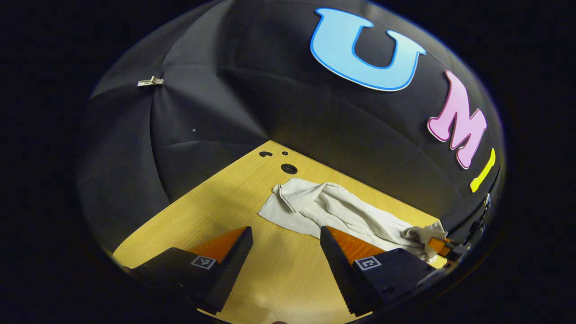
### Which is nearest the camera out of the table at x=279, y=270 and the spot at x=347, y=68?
The table at x=279, y=270.

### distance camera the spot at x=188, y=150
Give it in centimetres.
About 49.6 centimetres.

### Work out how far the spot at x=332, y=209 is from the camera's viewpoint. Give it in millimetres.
About 328 millimetres.

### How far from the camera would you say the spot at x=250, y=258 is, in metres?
About 0.176 metres.

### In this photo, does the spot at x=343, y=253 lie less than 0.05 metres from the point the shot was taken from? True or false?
False.

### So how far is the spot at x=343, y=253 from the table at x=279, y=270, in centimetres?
About 15.3 centimetres.

